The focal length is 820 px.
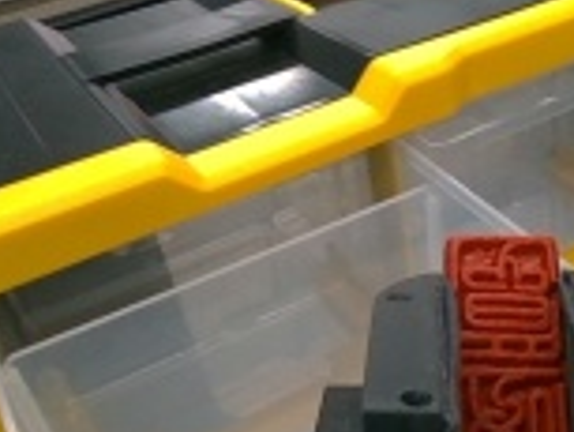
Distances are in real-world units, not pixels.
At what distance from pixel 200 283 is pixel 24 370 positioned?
4.3cm

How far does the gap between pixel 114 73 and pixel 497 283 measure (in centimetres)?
17.3

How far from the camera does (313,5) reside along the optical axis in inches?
13.07

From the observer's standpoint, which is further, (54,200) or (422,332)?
(54,200)

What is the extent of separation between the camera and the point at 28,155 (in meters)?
0.215

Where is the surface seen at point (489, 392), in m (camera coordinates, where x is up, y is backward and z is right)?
(-0.021, -0.093, 0.024)

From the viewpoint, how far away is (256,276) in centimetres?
20.6

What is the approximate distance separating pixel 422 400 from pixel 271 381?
0.499 feet

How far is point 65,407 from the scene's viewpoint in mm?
199

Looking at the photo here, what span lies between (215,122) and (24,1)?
1.179 m

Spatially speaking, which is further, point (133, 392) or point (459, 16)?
point (459, 16)

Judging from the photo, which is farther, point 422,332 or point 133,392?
point 133,392

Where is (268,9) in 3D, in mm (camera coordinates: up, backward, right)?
(68, -282, -5)

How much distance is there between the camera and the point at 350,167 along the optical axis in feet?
0.803

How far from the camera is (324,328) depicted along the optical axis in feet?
0.733

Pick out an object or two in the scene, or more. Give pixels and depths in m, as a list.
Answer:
- red stamp (512,366): 0.095 m

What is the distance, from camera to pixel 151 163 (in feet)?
0.666

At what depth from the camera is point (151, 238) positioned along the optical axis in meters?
0.219
